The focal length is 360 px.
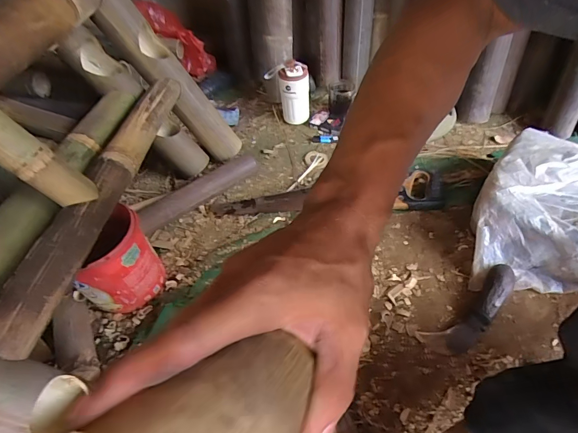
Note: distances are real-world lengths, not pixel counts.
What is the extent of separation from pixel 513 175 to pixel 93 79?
82.2 centimetres

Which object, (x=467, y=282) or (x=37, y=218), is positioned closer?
(x=37, y=218)

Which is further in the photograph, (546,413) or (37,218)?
(37,218)

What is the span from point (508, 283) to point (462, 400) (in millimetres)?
219

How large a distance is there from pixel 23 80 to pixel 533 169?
103.6 centimetres

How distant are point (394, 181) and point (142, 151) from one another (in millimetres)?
526

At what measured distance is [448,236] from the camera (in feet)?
2.419

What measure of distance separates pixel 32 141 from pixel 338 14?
86.3 centimetres

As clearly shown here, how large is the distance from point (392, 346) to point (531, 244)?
1.027 feet

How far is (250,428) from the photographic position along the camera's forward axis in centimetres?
13.6

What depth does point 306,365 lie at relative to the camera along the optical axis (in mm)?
176

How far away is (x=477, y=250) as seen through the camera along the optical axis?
0.659 meters

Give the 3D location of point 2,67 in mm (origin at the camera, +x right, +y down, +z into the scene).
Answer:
(-354, -185, 465)

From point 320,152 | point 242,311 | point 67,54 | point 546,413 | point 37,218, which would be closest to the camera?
point 242,311

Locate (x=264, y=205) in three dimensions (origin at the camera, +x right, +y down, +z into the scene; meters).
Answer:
(-0.051, -0.023, 0.791)

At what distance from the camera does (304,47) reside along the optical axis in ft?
3.568

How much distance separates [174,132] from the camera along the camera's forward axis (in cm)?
84.2

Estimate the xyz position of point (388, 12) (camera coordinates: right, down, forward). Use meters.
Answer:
(0.274, -0.560, 0.979)

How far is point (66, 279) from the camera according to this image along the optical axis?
472 mm

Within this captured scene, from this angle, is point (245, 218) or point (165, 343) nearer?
point (165, 343)

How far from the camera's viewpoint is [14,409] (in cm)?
39.1

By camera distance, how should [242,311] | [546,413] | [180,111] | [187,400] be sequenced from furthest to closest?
1. [180,111]
2. [546,413]
3. [242,311]
4. [187,400]

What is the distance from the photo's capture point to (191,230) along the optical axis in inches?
30.89
